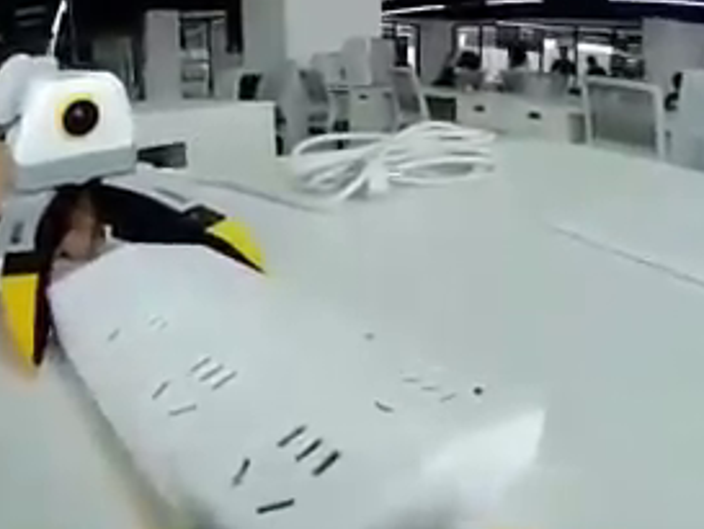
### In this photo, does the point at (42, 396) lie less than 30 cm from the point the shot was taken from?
Yes

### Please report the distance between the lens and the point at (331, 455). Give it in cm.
11.7

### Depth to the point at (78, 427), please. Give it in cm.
16.8

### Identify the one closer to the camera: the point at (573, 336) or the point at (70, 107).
point at (573, 336)

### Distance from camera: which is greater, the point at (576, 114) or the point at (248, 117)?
point at (576, 114)

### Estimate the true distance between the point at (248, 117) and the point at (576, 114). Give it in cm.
159.8

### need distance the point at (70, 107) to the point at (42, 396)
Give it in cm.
17.1

